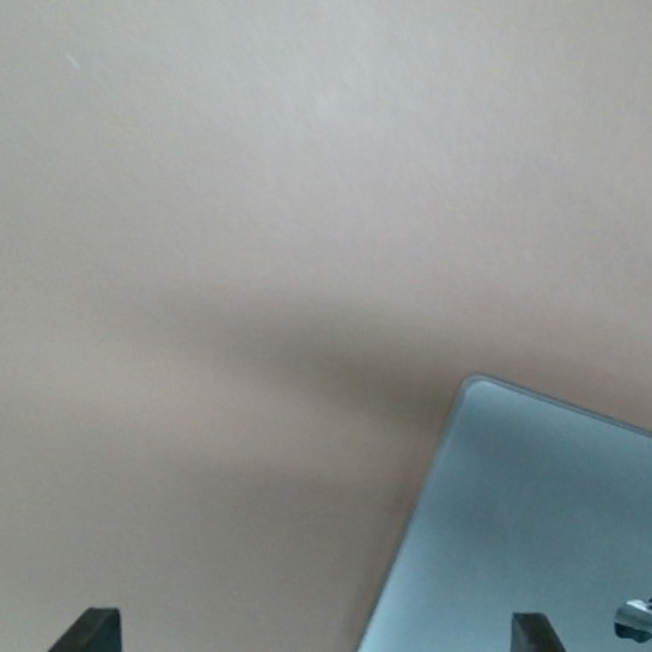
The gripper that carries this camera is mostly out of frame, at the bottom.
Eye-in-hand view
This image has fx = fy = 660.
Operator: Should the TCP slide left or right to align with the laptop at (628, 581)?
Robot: right
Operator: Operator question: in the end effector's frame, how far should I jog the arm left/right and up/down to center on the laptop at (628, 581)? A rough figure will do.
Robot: right by 0.17 metres, down by 0.08 metres
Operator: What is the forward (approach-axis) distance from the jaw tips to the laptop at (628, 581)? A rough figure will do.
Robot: 0.23 metres
